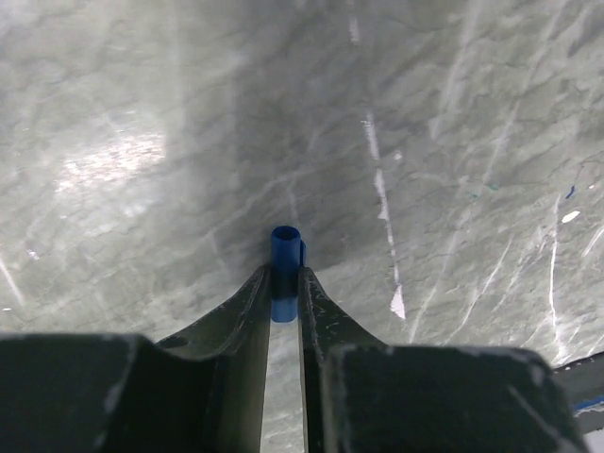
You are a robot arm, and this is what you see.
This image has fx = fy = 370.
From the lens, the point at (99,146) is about 0.112 m away.
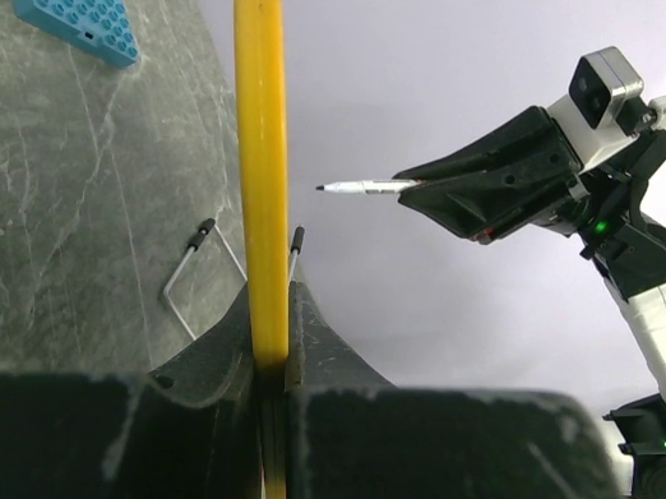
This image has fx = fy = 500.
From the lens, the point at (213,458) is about 0.054 m away.
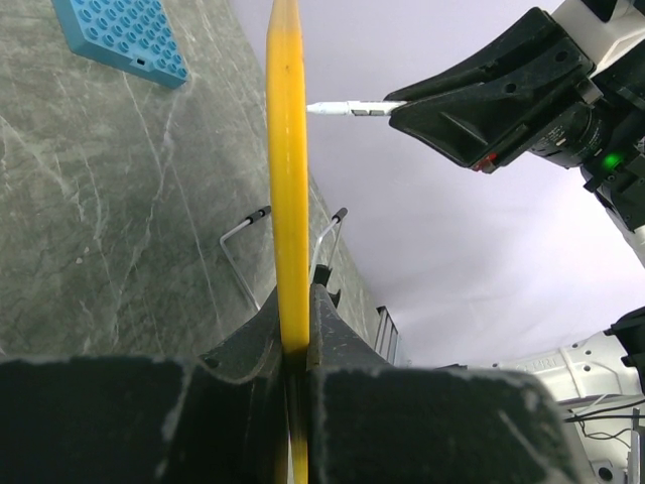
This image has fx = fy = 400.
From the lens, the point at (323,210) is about 0.742 m away.
